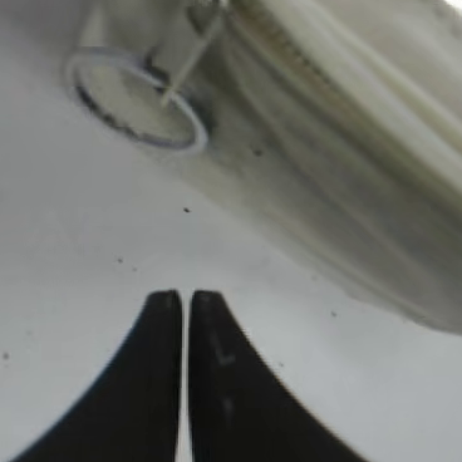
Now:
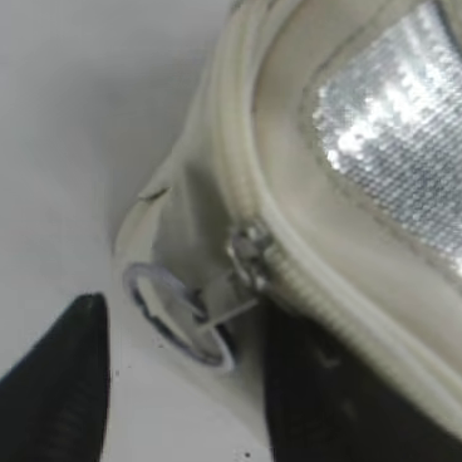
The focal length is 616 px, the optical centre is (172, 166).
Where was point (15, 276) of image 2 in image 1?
out of view
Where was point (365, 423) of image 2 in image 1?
on the gripper
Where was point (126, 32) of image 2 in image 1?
out of view
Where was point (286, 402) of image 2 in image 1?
on the gripper
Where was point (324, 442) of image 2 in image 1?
on the gripper
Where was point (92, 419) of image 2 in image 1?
on the gripper
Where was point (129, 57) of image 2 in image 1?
out of view
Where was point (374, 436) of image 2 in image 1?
on the gripper
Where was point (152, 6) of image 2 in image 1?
out of view
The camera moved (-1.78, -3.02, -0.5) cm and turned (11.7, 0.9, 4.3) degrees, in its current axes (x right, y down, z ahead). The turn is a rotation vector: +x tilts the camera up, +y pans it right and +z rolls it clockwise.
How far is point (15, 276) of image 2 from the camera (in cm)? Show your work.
In image 1: out of view, so can't triangulate
Depth ~ 22.0 cm
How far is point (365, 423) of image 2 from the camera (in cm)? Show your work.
In image 1: it moves with the camera, so can't triangulate
Depth ~ 7.5 cm
